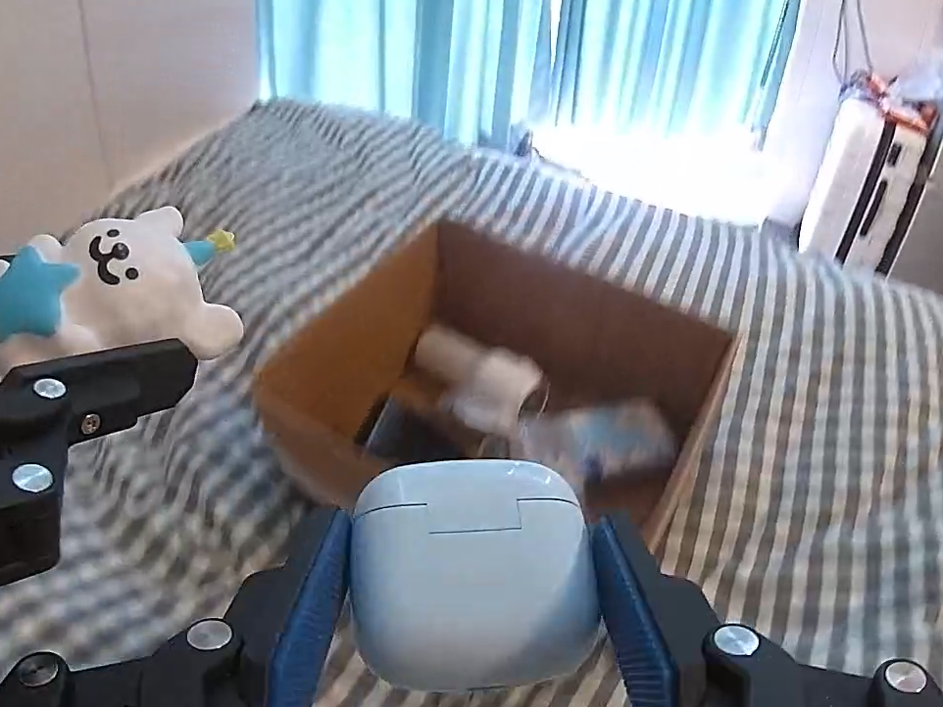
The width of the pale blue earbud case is 0.05 meters.
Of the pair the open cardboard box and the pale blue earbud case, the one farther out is the open cardboard box.
